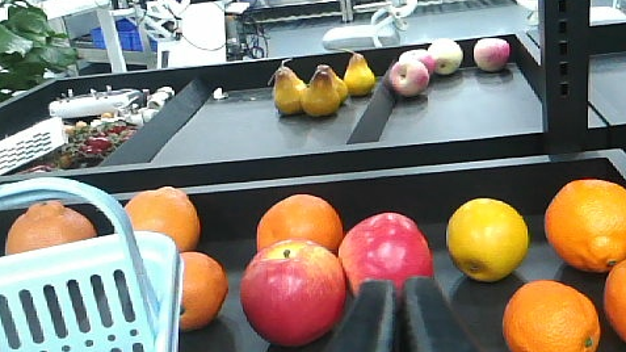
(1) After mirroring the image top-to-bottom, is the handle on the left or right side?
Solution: left
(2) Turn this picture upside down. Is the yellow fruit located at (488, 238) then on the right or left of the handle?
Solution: left
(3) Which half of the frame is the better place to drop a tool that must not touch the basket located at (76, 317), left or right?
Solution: right
